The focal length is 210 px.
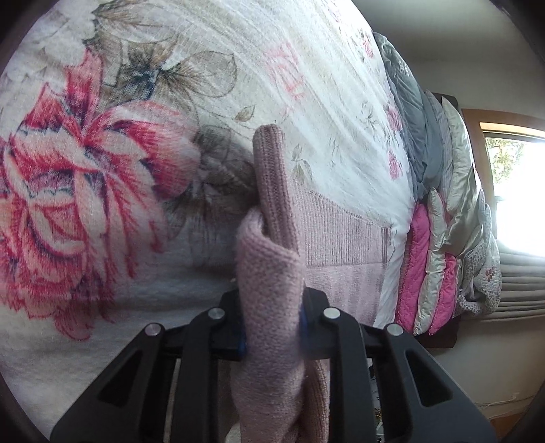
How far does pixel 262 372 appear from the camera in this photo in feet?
0.24

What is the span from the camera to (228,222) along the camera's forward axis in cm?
12.3

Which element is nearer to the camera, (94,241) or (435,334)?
(94,241)

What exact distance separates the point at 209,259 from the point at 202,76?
0.344ft

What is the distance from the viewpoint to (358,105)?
30.8cm

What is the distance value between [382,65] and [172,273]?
3.350ft

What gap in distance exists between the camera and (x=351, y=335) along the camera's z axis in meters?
0.07

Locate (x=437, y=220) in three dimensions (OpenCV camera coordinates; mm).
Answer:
(751, -13, 745)

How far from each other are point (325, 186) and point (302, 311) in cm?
18.0

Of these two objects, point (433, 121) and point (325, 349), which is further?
point (433, 121)

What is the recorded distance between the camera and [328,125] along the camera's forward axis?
0.23 m

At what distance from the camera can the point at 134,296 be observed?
0.263 ft

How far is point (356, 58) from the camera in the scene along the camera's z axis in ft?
1.11

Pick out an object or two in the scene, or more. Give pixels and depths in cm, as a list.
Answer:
- floral bed (102, 170): 6.3 cm
- pink knit garment (273, 273): 8.1 cm

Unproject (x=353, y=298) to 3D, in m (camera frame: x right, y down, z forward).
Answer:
(0.129, 0.122, 0.308)

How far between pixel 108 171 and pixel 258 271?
0.08m

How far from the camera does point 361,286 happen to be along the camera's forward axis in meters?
0.33

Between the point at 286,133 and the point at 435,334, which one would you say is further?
the point at 435,334
